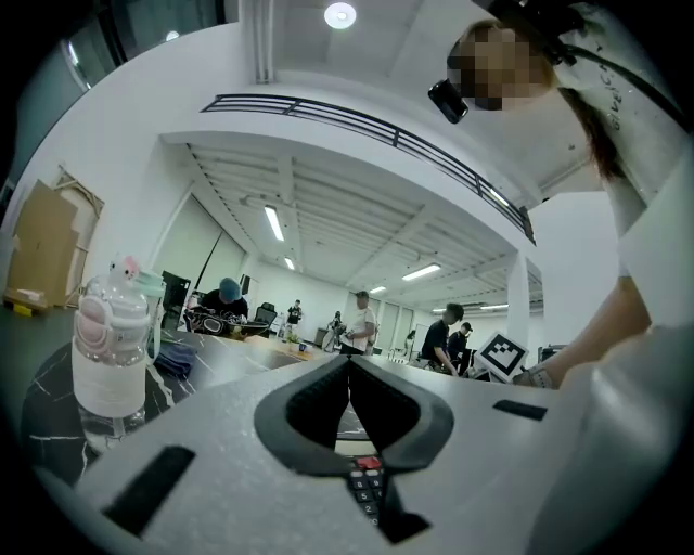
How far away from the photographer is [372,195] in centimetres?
215.6

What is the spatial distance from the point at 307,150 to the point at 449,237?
8.041 feet

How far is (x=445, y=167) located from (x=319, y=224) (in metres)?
2.461

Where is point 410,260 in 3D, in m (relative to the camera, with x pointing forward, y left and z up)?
(3.530, -1.422, 0.351)

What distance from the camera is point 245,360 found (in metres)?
0.436

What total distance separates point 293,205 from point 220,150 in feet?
4.959

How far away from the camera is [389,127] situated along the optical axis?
6.281 feet

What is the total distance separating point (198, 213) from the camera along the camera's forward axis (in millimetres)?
2807

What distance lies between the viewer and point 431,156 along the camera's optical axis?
1.946 meters

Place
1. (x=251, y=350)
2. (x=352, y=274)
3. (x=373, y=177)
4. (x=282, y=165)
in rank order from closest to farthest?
(x=251, y=350) → (x=373, y=177) → (x=282, y=165) → (x=352, y=274)

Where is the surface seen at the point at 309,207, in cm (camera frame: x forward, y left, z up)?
(277.8, 67.3, 123.8)

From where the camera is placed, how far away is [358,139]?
1.457m

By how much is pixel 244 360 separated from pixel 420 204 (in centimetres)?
242.0

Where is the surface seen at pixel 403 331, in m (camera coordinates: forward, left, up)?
(5.328, -1.961, -1.899)

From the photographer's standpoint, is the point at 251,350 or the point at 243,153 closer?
the point at 251,350

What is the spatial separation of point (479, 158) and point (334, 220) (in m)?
3.385

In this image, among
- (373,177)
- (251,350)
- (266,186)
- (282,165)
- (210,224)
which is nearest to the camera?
(251,350)

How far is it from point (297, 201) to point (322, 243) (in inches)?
55.62

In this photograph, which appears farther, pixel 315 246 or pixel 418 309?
pixel 418 309

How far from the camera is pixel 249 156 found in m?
1.852

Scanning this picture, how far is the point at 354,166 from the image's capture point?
151.7cm

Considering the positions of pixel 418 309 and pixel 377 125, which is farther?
pixel 418 309

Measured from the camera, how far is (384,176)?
5.039ft
